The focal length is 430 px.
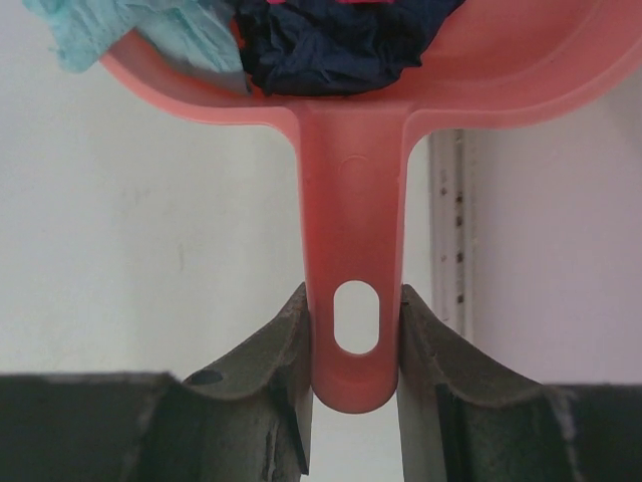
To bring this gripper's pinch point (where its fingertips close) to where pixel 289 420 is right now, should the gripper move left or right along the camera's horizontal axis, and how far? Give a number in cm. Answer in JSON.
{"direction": "left", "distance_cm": 1.8}

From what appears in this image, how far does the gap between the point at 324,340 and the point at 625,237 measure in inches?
13.97

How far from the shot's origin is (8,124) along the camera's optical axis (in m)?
0.44

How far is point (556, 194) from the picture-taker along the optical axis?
14.28 inches

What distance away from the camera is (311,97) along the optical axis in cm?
10.3

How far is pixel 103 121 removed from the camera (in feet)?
1.43

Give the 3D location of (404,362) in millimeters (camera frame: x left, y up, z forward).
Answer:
(-20, -29, 102)

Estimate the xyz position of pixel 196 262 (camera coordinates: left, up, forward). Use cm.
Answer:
(12.0, -2.1, 43.5)

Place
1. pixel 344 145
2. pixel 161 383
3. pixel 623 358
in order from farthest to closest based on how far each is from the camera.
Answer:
1. pixel 623 358
2. pixel 344 145
3. pixel 161 383

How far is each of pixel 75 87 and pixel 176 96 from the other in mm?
410

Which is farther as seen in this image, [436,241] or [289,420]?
[436,241]

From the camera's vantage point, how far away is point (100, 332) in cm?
44.6

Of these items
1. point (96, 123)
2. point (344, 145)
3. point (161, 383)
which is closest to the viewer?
point (161, 383)

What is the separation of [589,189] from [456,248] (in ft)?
0.42

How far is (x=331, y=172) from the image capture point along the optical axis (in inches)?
3.84

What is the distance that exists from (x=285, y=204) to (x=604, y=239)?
11.55 inches

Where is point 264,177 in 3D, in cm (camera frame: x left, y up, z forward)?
(5.4, 6.2, 42.6)

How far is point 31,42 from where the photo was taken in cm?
43.6

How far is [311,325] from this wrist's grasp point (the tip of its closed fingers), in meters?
0.04

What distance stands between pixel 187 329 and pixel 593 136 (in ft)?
1.37

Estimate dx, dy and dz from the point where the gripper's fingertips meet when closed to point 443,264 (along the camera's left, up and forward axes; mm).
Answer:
(-108, -6, 266)

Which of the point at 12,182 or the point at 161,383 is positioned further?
the point at 12,182

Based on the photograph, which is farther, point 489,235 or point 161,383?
point 489,235

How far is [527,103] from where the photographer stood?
0.09 metres

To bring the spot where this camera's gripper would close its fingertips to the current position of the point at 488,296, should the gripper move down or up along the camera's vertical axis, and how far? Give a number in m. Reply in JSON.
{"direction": "down", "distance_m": 0.034}

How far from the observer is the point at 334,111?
9.4 cm

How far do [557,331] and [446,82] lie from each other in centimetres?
34.5
